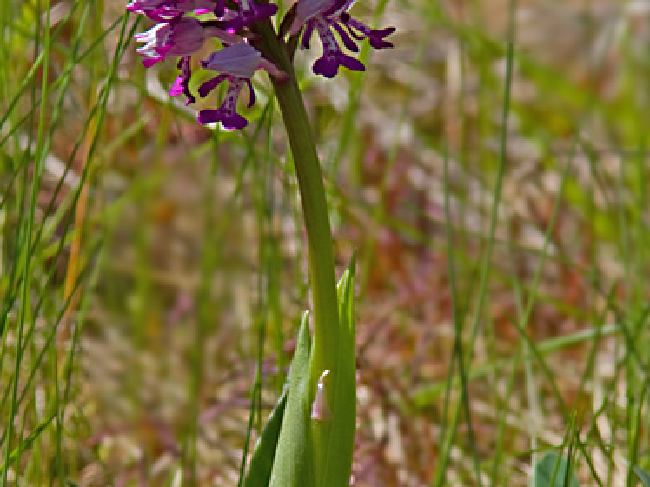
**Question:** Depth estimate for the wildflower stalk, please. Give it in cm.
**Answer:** 29.5

